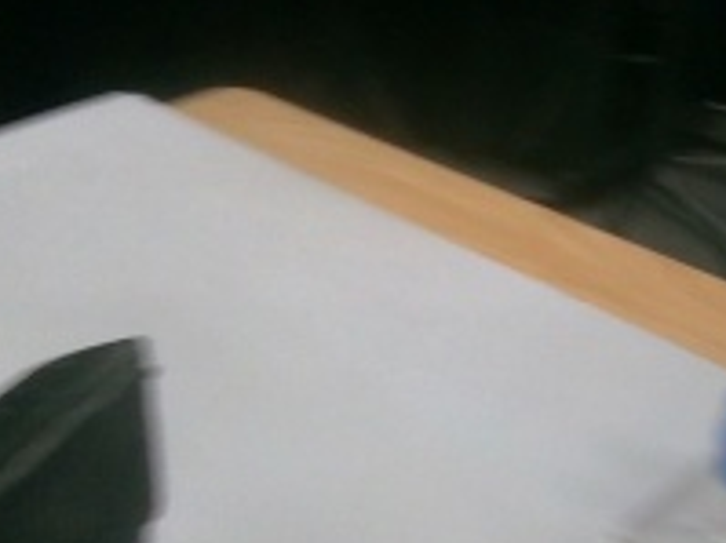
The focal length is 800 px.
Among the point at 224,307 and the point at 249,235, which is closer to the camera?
the point at 224,307

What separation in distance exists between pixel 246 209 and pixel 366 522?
0.242m

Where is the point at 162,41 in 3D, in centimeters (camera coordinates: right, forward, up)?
(-34.4, 144.6, 39.7)

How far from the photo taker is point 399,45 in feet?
5.136

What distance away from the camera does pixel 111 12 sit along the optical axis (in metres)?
1.347

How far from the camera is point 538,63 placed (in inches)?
58.01

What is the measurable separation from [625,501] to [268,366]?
0.163 meters

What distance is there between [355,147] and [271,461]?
326 millimetres

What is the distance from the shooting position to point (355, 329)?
37.5 centimetres

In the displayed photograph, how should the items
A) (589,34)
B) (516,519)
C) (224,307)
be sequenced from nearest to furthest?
(516,519) < (224,307) < (589,34)

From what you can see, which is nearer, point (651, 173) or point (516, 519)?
point (516, 519)

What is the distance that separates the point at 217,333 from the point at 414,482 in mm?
129

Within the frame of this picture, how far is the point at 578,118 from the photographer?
154.8 centimetres

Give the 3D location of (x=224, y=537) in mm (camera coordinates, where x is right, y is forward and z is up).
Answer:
(-48, 278, -94)

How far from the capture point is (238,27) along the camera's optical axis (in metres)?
1.558

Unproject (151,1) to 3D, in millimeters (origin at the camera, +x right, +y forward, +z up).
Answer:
(-349, 1399, 449)

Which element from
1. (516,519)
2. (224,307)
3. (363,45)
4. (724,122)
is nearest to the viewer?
(516,519)

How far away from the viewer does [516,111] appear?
1542 mm

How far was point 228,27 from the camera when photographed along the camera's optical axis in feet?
5.053

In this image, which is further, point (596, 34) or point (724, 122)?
point (724, 122)

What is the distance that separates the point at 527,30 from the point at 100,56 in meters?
0.732

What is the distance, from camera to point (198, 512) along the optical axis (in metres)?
0.288

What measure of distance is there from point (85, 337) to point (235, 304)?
69mm
